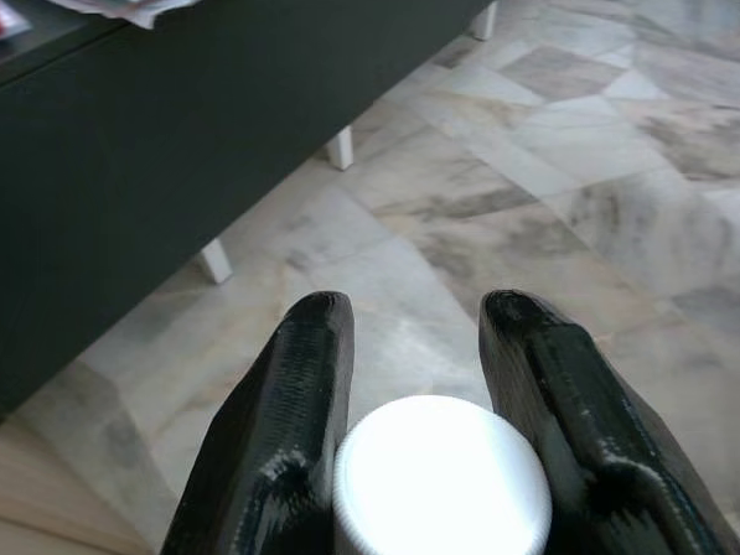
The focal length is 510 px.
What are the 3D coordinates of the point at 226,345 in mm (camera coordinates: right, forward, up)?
(-252, 891, -117)

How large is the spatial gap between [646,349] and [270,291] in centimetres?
68.2

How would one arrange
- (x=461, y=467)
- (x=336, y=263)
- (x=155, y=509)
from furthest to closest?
(x=336, y=263), (x=155, y=509), (x=461, y=467)

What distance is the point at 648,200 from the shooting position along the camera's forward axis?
3.563 ft

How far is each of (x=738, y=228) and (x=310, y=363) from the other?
4.106 ft

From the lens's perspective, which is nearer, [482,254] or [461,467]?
[461,467]

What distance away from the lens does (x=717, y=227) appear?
104.1cm

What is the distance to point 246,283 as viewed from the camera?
3.160 ft

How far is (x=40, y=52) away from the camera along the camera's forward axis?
44.8 centimetres

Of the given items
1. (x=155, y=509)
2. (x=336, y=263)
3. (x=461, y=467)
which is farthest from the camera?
(x=336, y=263)

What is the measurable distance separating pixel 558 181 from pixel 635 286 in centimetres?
29.9

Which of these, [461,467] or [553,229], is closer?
[461,467]

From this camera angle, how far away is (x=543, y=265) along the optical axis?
0.985 metres

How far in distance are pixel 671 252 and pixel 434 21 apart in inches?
25.87

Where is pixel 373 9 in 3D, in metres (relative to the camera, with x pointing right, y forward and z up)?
(0.006, 0.800, 0.432)

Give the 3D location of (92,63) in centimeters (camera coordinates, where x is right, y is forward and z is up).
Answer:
(-26.5, 47.9, 20.4)

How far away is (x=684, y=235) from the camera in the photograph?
40.42 inches

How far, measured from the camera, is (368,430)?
67 millimetres

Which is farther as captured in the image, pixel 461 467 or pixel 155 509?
pixel 155 509

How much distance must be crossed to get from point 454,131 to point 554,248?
0.396 metres

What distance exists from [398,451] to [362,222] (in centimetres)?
99.6

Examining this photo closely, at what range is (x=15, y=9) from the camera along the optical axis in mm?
485

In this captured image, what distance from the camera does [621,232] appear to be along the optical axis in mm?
1034
